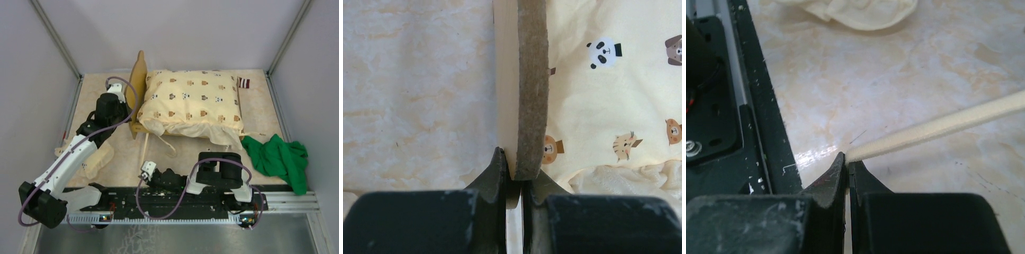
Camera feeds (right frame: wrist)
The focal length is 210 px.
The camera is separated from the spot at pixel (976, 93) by 0.214 m.
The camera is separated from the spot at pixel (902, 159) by 0.179 m.
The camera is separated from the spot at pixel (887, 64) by 0.233 m.
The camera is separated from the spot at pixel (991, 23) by 0.270 m.
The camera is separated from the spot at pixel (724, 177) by 0.168 m.
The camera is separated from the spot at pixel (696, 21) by 0.257 m.
